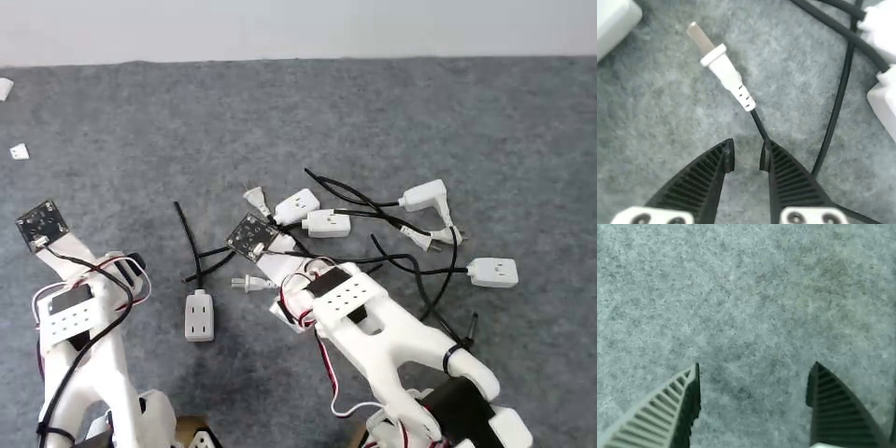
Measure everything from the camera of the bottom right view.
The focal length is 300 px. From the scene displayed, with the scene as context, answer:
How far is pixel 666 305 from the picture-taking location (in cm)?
14.9

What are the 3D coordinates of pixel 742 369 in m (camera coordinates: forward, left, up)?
(0.155, 0.002, -0.017)

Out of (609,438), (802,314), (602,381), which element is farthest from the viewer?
(802,314)

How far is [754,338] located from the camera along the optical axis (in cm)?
15.6

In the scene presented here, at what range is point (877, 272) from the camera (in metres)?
0.173

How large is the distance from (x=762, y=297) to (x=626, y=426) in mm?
94

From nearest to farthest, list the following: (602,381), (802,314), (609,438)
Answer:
(609,438)
(602,381)
(802,314)

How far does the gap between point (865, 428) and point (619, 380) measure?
0.110 m

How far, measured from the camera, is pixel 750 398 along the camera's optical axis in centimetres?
15.5

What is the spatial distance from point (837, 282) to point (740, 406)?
0.280 ft

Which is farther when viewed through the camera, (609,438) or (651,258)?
(651,258)

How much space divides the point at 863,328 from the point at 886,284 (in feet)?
0.098

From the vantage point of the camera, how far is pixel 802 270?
0.536 ft

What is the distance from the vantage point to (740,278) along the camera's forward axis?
0.156m

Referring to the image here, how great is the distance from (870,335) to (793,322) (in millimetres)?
45

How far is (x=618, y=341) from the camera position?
144 mm

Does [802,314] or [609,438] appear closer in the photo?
[609,438]

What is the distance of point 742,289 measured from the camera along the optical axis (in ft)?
0.512

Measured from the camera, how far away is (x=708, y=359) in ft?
0.499

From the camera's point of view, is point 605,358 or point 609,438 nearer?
point 609,438

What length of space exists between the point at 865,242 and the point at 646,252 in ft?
0.397

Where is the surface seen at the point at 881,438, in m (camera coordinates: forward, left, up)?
(0.084, -0.036, -0.028)

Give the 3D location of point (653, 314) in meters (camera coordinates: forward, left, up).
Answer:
(0.148, 0.047, 0.011)
